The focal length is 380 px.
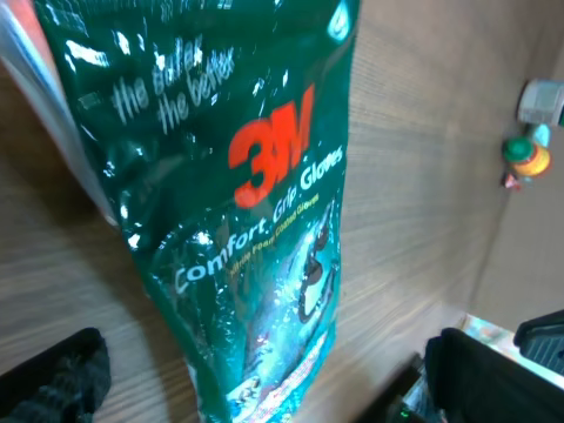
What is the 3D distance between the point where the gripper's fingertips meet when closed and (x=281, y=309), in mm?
105

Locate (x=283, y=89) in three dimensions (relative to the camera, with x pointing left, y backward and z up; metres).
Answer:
(-0.001, -0.136, 0.043)

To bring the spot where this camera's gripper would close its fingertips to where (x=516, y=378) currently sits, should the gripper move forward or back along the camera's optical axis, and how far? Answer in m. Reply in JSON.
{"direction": "back", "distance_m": 0.027}

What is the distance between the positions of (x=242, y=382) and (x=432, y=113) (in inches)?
10.97

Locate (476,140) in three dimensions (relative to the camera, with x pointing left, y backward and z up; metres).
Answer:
(-0.243, -0.480, 0.089)

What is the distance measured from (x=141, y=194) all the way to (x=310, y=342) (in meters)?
0.17

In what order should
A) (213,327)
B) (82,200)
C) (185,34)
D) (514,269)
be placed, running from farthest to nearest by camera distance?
(514,269) > (213,327) > (82,200) > (185,34)

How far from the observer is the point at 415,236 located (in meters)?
0.41

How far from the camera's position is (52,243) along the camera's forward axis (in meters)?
0.12

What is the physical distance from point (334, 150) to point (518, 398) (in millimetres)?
140

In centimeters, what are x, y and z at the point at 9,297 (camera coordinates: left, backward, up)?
(8.7, -11.9, -2.8)

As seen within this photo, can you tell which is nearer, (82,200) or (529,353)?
(82,200)

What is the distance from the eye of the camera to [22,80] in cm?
9.5

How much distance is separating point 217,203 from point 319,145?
0.07 meters

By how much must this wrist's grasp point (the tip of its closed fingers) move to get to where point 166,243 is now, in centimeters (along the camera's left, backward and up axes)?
(3.3, -2.2, 2.4)

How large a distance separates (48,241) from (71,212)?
0.01 metres

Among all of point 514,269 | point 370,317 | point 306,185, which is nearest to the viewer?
point 306,185

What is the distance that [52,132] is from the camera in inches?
4.23

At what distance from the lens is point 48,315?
13.1 cm

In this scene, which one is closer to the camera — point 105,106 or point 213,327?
point 105,106

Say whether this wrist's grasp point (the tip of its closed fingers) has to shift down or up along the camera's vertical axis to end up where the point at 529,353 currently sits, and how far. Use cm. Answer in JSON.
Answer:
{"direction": "down", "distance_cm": 3.9}

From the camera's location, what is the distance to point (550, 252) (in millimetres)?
804

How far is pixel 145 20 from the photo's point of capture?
0.09 meters

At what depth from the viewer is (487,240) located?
0.77 metres

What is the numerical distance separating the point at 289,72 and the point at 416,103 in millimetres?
208

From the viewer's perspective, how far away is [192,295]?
0.14 m

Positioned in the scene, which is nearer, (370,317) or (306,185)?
(306,185)
